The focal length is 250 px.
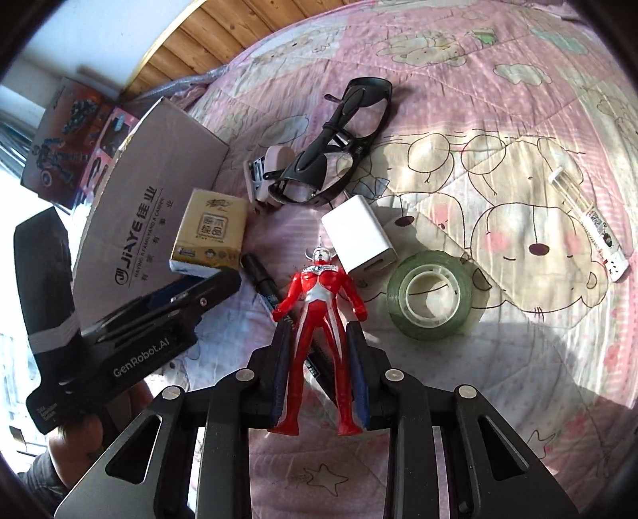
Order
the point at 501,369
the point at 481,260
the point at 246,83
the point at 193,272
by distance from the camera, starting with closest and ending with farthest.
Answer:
the point at 501,369, the point at 481,260, the point at 193,272, the point at 246,83

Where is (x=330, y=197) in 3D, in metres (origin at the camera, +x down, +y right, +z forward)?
(-0.047, 0.010, 0.169)

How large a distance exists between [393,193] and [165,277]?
244mm

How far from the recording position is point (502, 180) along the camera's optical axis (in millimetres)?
116

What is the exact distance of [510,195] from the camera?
11.2cm

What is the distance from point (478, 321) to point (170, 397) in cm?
14.3

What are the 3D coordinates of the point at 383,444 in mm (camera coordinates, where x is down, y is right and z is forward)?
(101, 38, 108)

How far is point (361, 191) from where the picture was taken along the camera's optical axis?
167 mm

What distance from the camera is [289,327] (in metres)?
0.109

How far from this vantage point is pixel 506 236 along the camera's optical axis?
109mm

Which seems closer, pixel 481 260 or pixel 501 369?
pixel 501 369

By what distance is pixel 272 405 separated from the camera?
0.069m

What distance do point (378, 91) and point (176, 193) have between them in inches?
9.05

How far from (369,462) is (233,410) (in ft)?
0.342

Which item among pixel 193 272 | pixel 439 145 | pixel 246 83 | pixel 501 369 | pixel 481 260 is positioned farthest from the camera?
pixel 246 83

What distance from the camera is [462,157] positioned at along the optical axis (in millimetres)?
134

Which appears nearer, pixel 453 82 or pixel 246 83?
pixel 453 82

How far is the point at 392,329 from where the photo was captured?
0.131m

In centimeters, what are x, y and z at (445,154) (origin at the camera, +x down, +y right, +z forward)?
(-7.6, 9.0, 14.1)

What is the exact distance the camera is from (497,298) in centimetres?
10.5

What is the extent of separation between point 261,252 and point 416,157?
0.141 meters

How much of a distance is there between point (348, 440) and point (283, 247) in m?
0.143
